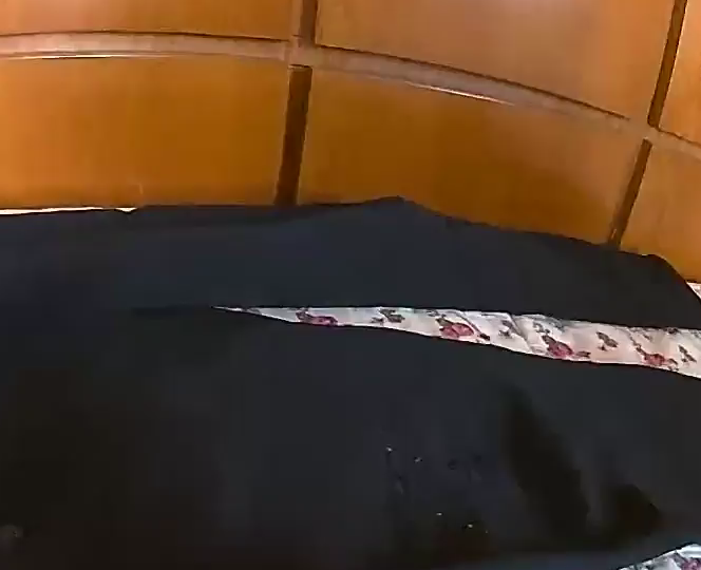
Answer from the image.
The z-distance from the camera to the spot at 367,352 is 409 millimetres.
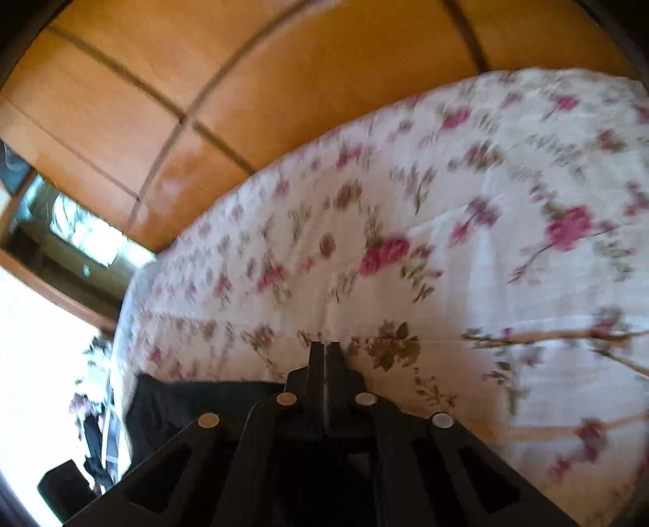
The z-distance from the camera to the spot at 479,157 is 116 millimetres.
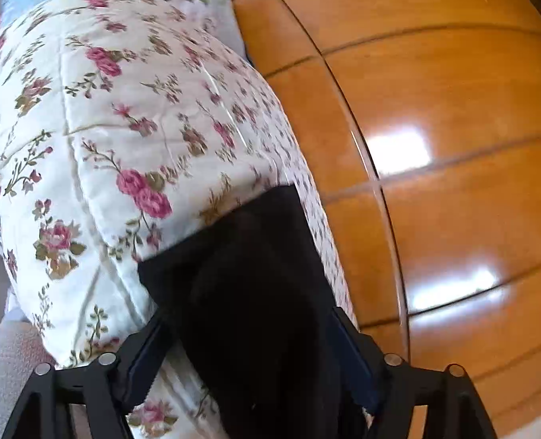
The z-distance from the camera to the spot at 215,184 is 152 millimetres.
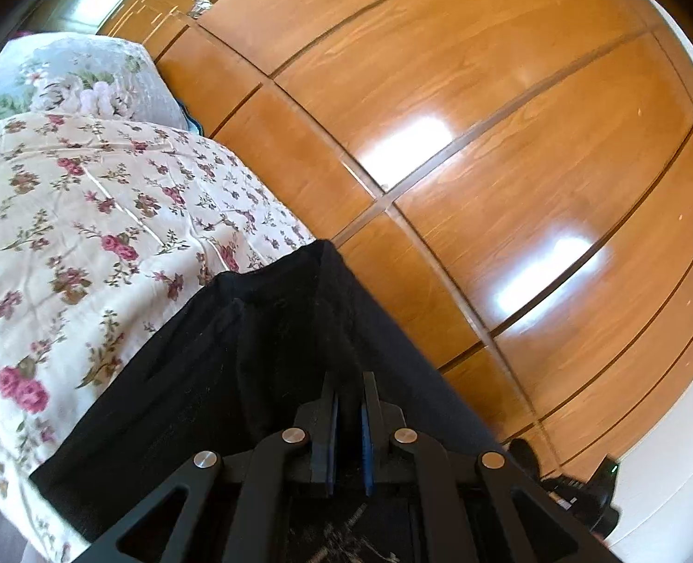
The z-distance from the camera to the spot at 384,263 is 574 millimetres.
